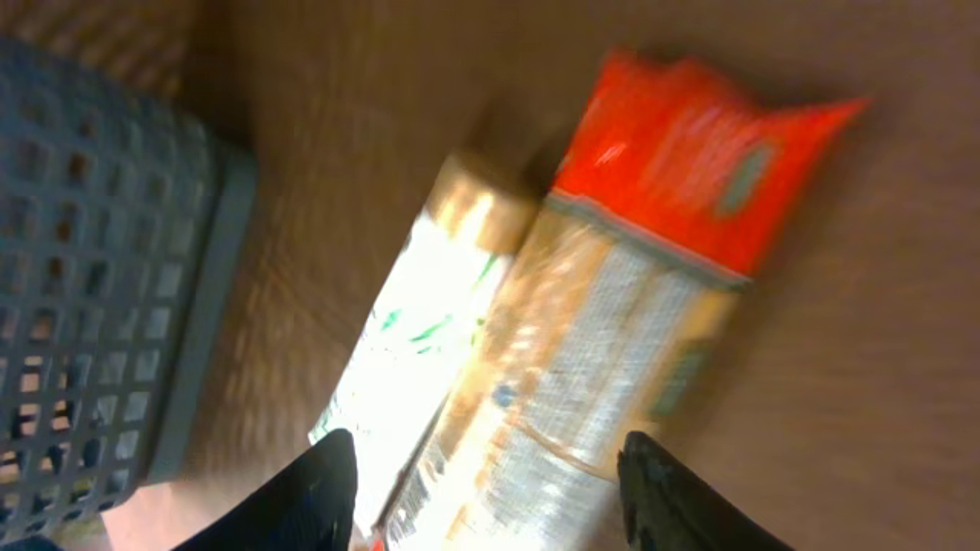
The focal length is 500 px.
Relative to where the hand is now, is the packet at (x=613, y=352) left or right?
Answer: right
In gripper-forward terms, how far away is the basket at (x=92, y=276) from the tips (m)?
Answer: 0.240 meters
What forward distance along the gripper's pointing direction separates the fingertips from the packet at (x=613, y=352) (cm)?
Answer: 7.4 centimeters
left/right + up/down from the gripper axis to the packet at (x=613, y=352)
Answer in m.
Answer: right: 0.044 meters / down: 0.025 meters
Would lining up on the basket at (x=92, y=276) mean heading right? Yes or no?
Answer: no
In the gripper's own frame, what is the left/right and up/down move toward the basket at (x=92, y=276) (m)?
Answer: left: 0.278 meters / down: 0.074 meters
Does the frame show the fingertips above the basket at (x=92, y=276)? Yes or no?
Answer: no
